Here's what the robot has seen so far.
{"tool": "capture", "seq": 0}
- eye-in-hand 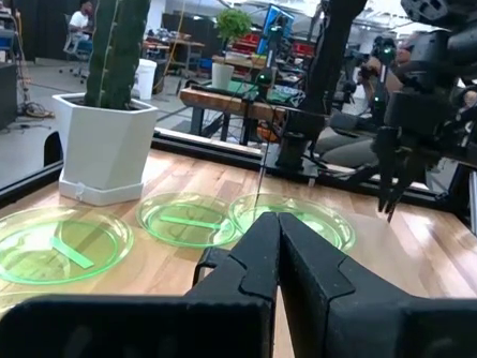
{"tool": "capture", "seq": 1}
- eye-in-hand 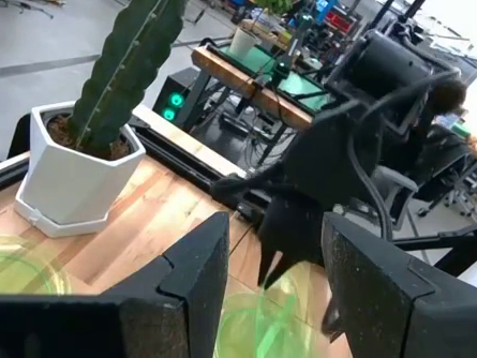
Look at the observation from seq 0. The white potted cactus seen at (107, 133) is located 16.6 inches from the end effector's fingertips.
